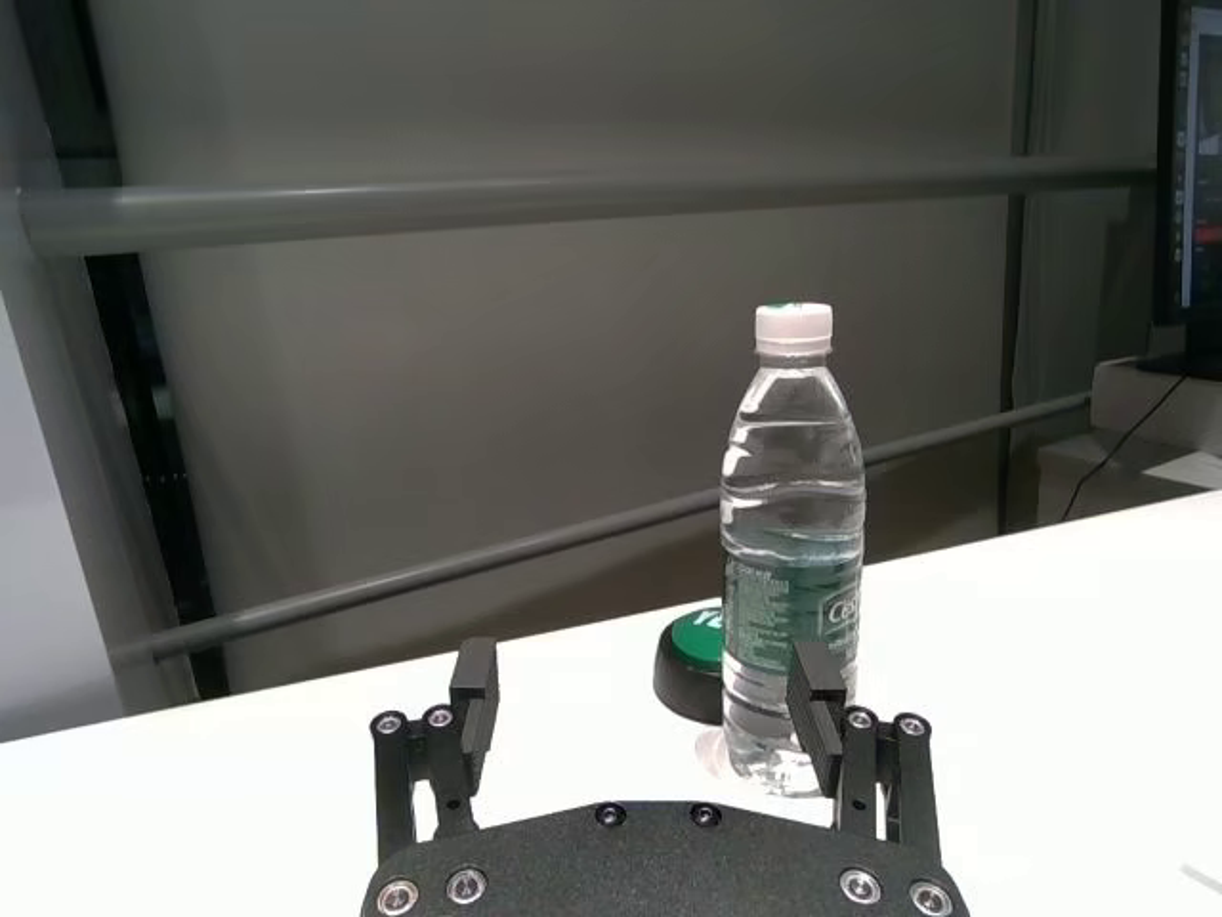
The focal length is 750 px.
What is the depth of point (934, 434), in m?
1.002
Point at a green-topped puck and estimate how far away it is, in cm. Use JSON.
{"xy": [684, 663], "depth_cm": 41.3}
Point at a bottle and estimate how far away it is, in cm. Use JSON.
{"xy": [791, 467], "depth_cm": 30.8}
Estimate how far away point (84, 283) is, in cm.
69.6
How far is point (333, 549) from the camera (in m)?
0.861
